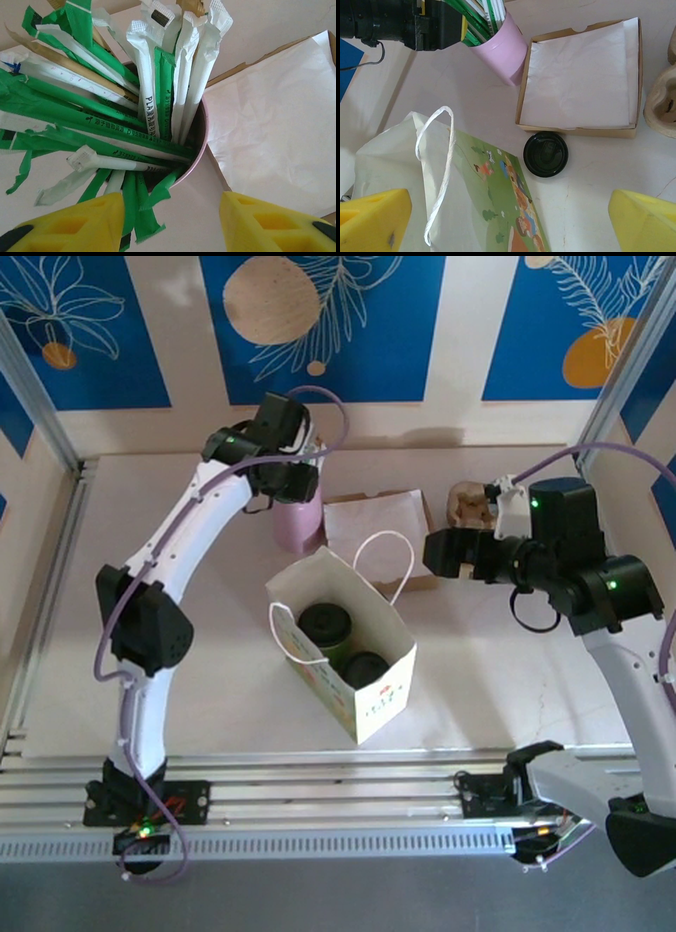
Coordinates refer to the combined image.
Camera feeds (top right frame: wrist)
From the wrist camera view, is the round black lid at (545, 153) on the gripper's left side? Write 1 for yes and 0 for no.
0

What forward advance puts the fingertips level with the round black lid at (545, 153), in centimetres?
Roughly 27.6 cm.

